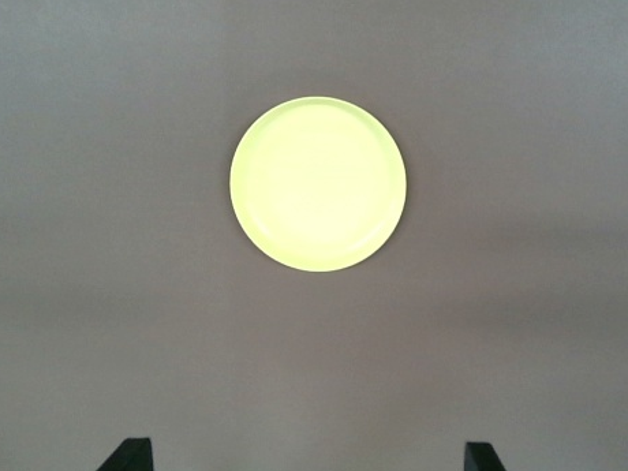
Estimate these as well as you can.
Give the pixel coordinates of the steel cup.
not in view
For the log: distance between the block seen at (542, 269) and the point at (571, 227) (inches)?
no block in this image
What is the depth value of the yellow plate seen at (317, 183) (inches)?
22.4 in
